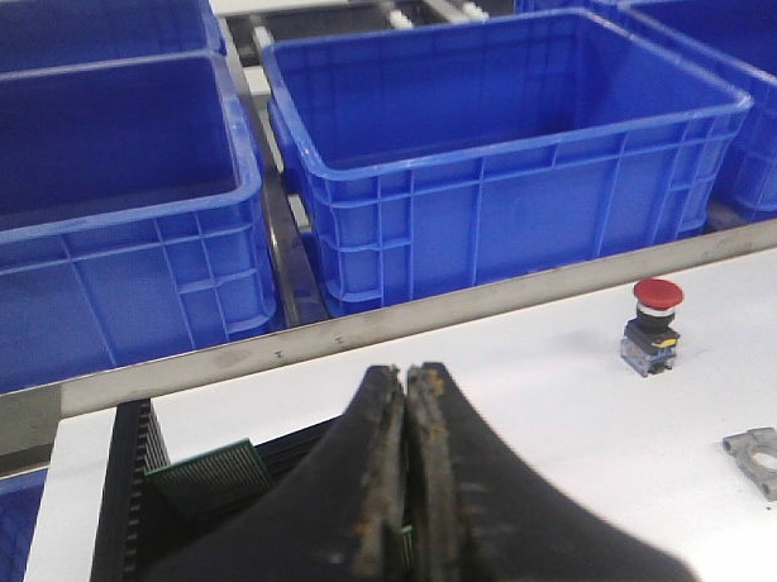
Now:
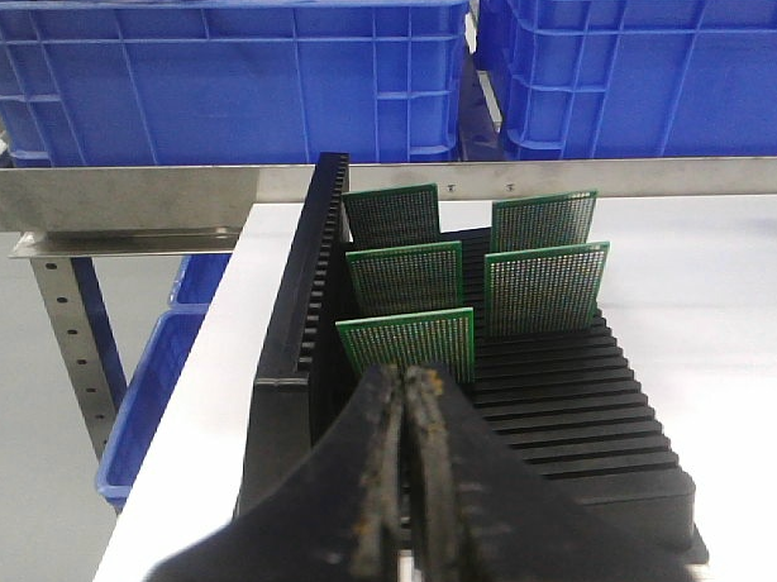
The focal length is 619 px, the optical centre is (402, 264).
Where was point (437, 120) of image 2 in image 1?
[250, 297]
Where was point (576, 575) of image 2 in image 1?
on the gripper
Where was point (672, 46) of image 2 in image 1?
[462, 193]
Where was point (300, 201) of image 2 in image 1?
[112, 409]
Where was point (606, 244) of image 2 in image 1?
hidden
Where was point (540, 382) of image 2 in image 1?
out of view
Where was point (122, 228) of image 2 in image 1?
out of view
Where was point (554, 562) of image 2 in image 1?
on the gripper
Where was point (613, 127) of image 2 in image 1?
[425, 267]
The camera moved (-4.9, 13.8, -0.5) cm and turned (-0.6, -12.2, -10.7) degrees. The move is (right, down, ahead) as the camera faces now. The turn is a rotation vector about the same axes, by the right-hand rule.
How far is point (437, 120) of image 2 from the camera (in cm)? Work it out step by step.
Same point in image 1: (250, 297)
Lens distortion: small
Corrected for the turn = (250, 297) rotated by (0.6, 12.2, 10.7) degrees = (381, 274)
Parallax in y = 274 - 120 = 154 px
Pixels from centre = 274 - 264 = 10 px
Depth = (focal length × move down - pixels from centre × move ahead) / parallax = (619 × 13.8 - 10 × (-0.5)) / 154 = (8542.2 - (-5)) / 154 = 8547.2 / 154 = 55.5 cm
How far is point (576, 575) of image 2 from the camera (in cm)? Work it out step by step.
Same point in image 1: it moves with the camera, so can't triangulate
Depth by eye ≈ 5.5 cm
